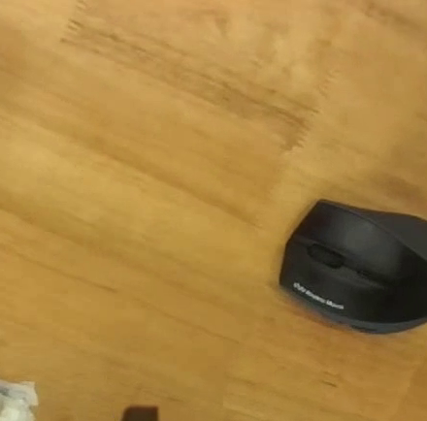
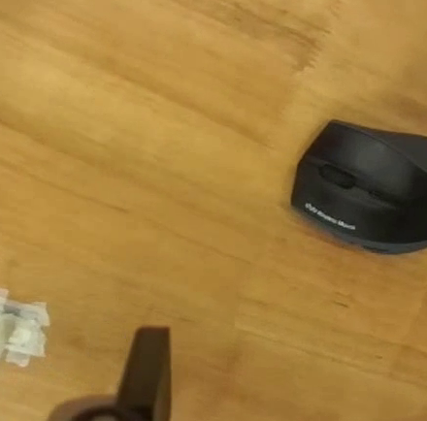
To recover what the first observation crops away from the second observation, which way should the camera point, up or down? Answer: down
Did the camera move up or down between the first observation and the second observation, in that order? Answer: down
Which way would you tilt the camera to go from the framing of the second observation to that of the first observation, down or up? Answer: up
